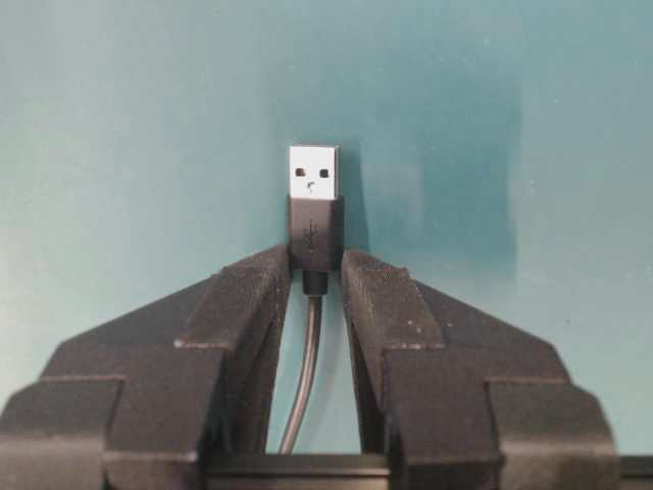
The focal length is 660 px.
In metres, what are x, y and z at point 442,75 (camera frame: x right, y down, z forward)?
(0.029, -0.044, 0.163)

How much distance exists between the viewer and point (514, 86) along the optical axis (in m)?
0.162

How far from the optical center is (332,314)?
186 mm

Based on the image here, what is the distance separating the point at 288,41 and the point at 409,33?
0.030 meters

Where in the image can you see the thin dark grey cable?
(301, 378)

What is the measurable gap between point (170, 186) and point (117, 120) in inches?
0.84

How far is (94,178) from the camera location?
0.581 ft

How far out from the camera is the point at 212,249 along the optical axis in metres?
0.180

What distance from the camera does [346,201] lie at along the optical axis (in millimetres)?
174

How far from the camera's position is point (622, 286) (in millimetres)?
173

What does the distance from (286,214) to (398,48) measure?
51mm

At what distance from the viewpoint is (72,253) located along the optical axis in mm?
184

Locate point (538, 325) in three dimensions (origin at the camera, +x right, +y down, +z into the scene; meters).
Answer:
(0.058, 0.019, 0.179)

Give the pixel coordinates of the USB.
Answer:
[313,173]

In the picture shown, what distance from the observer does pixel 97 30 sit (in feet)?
0.544
